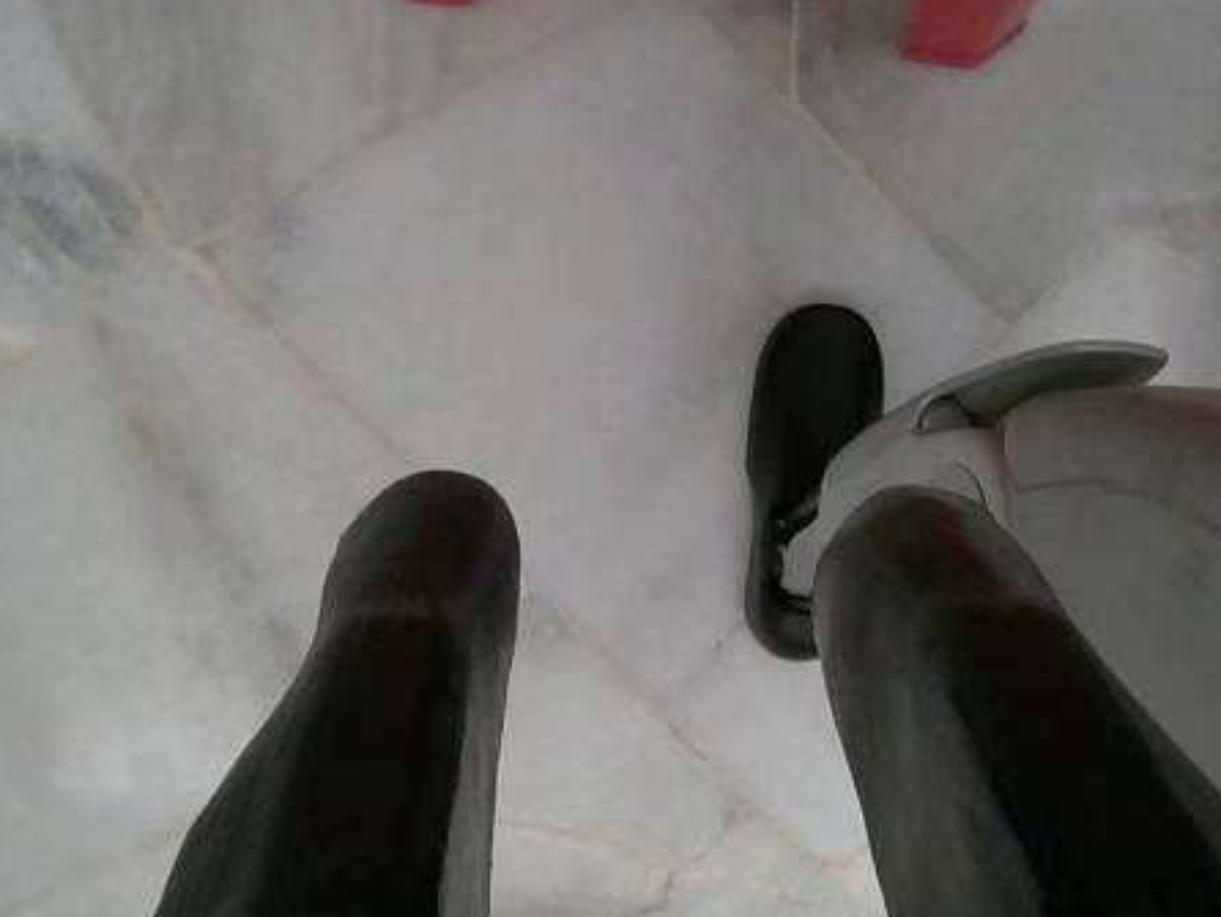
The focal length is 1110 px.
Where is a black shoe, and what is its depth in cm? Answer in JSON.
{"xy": [819, 368], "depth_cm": 60.8}
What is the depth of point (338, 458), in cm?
65.9
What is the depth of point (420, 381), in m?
0.65
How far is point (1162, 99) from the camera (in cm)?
59.7
